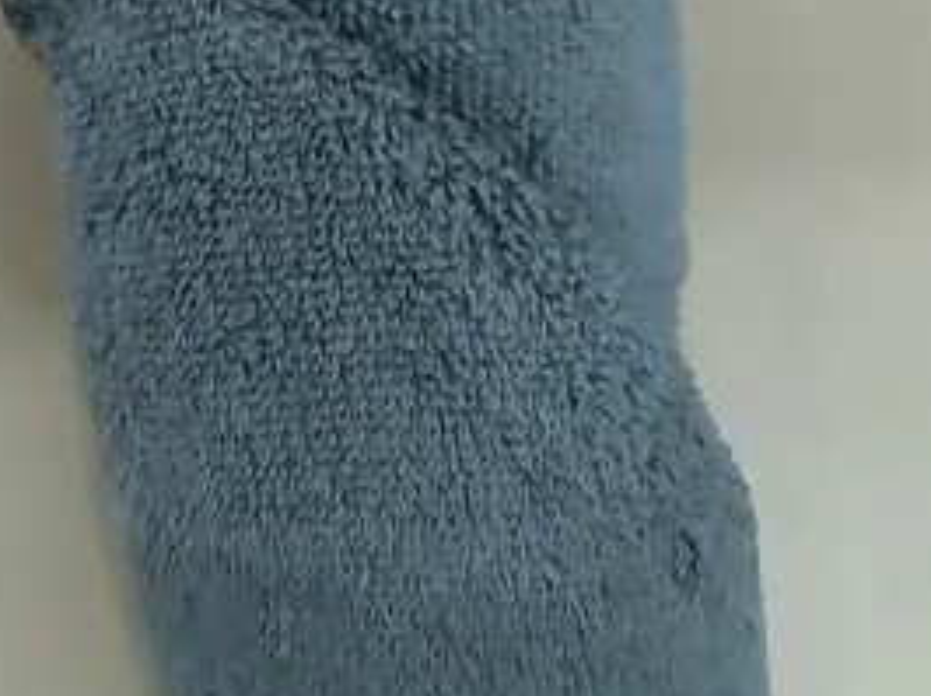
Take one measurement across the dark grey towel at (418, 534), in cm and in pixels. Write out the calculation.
Actual span ≈ 7.7 cm
Edge pixels: (128, 577), (748, 486)
Span in the image = √((748 − 128)² + (577 − 486)²) = 627 px
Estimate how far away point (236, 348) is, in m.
0.134
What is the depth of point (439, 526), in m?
0.134
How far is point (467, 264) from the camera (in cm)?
12.9
